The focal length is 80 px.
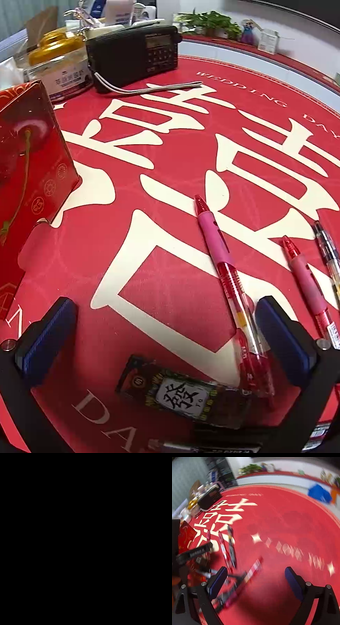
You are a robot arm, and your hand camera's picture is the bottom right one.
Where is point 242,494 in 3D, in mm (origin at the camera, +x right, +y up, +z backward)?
(-69, 246, -364)

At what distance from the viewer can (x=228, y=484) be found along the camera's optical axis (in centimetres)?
177.9

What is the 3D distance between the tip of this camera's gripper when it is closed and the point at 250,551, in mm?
54

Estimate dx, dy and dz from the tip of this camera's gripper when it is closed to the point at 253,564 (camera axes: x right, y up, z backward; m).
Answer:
(-0.005, -0.004, -0.032)

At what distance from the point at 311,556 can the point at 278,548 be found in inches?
3.00

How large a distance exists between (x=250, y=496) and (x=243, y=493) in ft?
0.25

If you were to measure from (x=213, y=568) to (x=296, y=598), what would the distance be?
201 millimetres

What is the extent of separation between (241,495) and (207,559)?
13.19 inches

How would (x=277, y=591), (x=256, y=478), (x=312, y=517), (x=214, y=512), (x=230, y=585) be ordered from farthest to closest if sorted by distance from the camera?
(x=256, y=478) → (x=214, y=512) → (x=312, y=517) → (x=230, y=585) → (x=277, y=591)

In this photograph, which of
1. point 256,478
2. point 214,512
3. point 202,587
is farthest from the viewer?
point 256,478

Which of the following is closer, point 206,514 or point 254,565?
point 254,565

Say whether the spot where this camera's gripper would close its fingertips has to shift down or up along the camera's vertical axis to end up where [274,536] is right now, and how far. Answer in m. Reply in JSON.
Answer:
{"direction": "up", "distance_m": 0.053}

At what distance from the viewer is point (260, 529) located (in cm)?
20.4

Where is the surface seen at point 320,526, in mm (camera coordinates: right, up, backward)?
(179, 43, -166)

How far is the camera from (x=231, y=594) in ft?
0.41

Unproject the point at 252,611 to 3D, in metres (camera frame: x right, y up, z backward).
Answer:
(-0.006, -0.133, -0.106)

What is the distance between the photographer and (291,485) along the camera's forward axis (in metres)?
1.11

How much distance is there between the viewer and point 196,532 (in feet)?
0.92

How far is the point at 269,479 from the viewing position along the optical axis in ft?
3.98

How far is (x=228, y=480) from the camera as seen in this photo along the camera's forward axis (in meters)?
1.64

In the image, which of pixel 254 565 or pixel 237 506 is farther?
pixel 237 506

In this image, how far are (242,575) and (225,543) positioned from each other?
0.11 meters

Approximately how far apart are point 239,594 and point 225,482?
2.57 metres

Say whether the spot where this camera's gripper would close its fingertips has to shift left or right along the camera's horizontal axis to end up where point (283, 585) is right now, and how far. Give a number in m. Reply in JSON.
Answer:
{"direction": "right", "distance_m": 0.048}

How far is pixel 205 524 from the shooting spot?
0.981ft

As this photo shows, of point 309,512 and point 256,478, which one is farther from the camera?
point 256,478

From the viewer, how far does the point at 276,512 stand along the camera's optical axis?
0.23 metres
